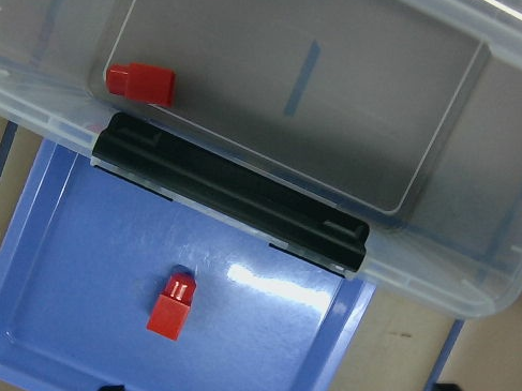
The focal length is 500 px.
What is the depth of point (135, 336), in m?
0.49
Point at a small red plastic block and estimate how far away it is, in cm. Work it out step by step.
Position in the image: (143, 83)
Endpoints: (106, 76), (174, 88)
Span in the image = sqrt((174 - 106)**2 + (88 - 76)**2) = 69 px
True span ~ 5.9 cm
Distance = focal length * true span / span in the image = 500 * 5.9 / 69 = 42.8 cm
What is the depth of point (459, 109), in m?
0.47
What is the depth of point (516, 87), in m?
0.47
